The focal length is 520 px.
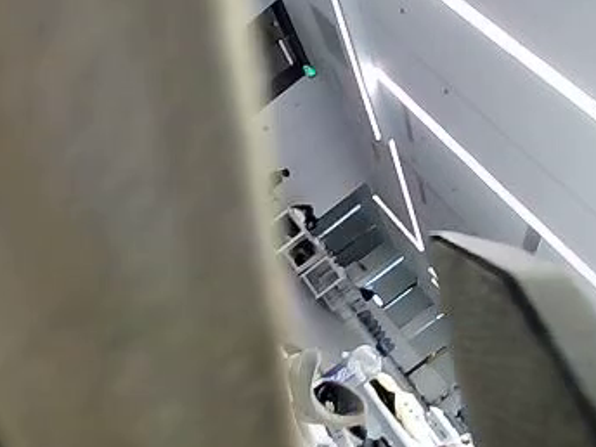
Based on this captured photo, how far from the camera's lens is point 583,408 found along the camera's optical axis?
0.191ft

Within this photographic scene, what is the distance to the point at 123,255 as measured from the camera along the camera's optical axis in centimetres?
5.2

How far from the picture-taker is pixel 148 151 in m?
0.050

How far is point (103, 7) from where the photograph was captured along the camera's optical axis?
1.80 inches

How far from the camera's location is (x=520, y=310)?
6.9 cm

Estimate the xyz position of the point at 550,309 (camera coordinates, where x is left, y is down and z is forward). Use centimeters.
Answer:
(-3.1, 1.1, 6.9)

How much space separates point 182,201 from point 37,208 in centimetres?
1.4

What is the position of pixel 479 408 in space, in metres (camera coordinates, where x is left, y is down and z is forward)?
(-0.028, 0.029, 0.085)

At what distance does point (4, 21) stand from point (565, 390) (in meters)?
0.068

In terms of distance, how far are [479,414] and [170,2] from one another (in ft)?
0.244

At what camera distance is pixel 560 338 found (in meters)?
0.065

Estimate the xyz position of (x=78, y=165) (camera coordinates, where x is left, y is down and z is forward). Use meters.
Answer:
(0.021, -0.006, 0.049)

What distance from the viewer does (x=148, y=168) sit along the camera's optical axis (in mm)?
50

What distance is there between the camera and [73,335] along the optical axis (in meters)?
0.054

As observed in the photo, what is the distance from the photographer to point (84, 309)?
5.4cm

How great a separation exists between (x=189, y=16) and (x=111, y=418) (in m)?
0.043

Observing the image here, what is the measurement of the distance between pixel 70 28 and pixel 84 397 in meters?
0.038
